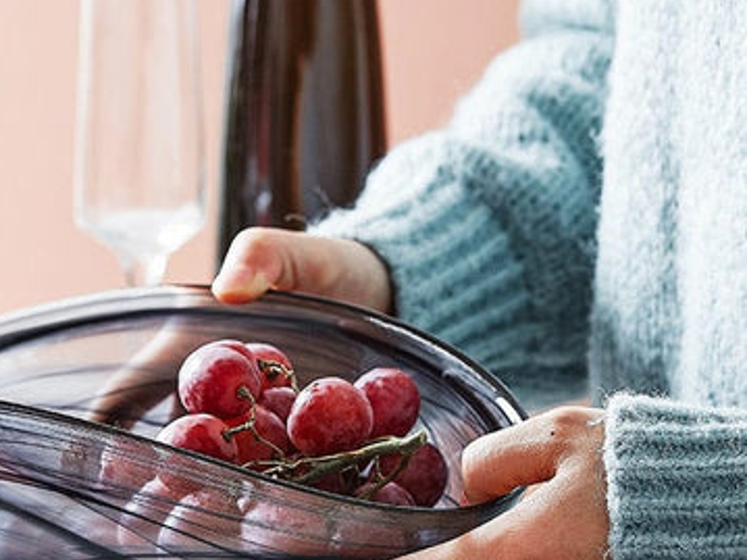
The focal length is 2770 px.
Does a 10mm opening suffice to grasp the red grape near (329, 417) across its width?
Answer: No.
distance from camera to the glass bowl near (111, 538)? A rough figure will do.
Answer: Around 838mm.
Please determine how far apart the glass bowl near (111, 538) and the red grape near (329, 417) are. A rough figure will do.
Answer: Around 90mm.
